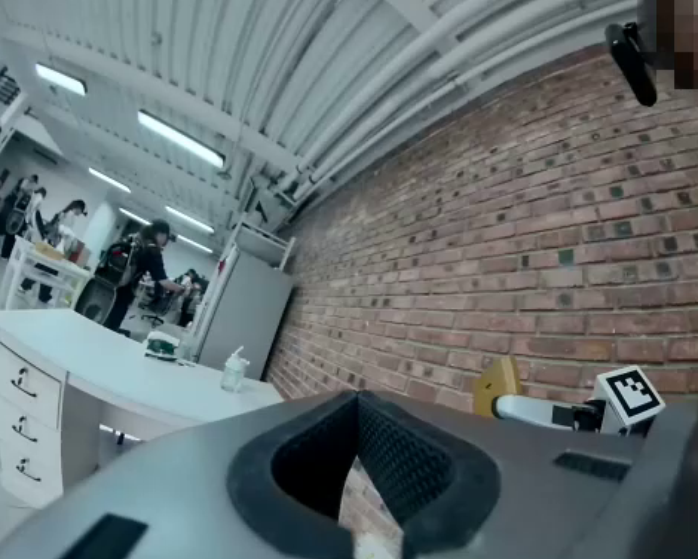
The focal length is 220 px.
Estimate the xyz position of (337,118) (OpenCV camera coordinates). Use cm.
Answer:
(-8.3, -116.8, 142.5)

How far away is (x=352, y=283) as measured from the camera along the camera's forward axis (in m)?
1.249

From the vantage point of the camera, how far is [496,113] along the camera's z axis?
0.823 meters

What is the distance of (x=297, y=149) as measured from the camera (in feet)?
7.701

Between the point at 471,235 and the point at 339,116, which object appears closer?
the point at 471,235

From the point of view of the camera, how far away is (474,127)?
922 mm

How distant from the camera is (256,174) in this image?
9.092ft

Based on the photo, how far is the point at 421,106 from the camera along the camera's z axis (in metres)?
1.139

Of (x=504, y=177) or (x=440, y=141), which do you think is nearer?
(x=504, y=177)

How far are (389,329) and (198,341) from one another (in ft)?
4.513

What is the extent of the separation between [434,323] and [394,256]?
420 mm

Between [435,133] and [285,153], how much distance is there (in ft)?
5.932

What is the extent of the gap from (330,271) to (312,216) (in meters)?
1.259

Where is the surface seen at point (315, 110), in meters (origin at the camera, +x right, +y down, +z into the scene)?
(-0.313, -1.568, 1.797)

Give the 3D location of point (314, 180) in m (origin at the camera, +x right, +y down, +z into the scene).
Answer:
(-0.352, -0.996, 2.144)

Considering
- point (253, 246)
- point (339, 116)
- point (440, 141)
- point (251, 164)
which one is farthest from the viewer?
point (251, 164)

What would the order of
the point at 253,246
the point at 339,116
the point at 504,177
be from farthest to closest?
the point at 253,246 > the point at 339,116 > the point at 504,177

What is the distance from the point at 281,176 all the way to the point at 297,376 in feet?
8.691

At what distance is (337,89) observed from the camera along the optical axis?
154.1 centimetres

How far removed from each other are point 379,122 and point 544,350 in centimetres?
157.1

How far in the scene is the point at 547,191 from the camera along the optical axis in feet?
1.778

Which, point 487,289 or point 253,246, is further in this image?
point 253,246

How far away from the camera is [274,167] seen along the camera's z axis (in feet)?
8.986
